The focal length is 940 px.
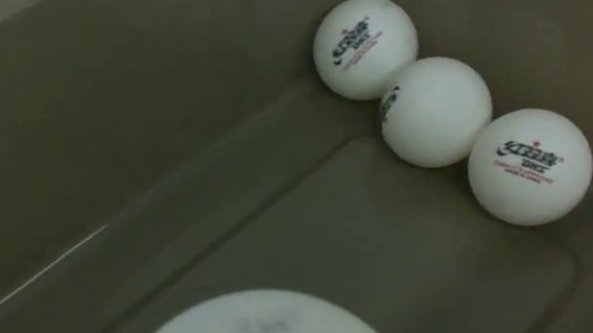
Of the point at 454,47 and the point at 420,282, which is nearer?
the point at 420,282

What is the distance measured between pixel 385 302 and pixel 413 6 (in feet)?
0.405

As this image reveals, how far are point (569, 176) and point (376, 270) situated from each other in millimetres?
68

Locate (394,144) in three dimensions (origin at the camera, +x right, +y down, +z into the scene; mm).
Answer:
(34, -8, 332)

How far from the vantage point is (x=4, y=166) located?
0.276 meters

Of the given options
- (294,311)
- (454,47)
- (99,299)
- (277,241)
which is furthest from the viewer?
(454,47)

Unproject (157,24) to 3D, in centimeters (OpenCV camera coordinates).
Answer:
(-4.5, -4.6, 30.5)

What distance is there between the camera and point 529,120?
0.314 metres

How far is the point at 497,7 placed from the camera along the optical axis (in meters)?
0.344

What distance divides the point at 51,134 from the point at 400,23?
13.6 cm

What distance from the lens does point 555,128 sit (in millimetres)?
310

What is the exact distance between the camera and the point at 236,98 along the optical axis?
353 mm

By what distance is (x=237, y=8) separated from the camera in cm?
33.3

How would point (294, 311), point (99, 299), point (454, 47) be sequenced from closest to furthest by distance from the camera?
1. point (294, 311)
2. point (99, 299)
3. point (454, 47)

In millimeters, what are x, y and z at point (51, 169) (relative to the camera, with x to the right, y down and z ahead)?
(-77, 1, 292)

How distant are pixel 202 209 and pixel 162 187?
0.70 inches

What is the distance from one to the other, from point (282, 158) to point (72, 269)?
8.9cm

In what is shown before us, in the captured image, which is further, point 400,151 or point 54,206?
point 400,151

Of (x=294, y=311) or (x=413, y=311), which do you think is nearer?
(x=294, y=311)

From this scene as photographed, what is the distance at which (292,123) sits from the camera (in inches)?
14.25

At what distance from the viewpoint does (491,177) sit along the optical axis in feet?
1.013

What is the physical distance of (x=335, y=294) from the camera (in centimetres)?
30.5
